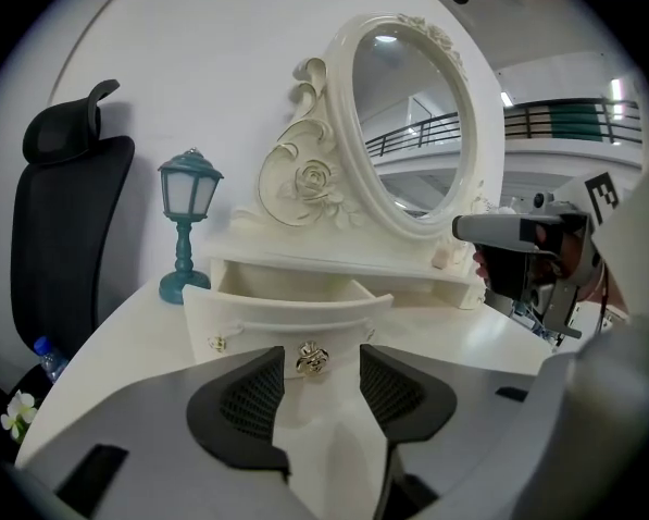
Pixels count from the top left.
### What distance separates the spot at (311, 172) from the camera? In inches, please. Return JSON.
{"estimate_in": 9.4}

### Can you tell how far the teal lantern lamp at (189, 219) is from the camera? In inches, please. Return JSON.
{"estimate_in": 6.2}

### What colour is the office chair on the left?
Black

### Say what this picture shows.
A gripper's two black, ridged fingers point towards the open drawer of a cream dressing table with an oval mirror.

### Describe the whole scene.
A cream dressing table with an ornate oval mirror stands against a white wall, with its small drawer pulled open and a teal lantern-style lamp to the left. A black office chair, a bottle with a blue cap and some white flowers are at the left side, while another device with a black-and-white marker is on the right. The gripper's grey body and black fingers fill the foreground, and a balcony railing is visible in the background.

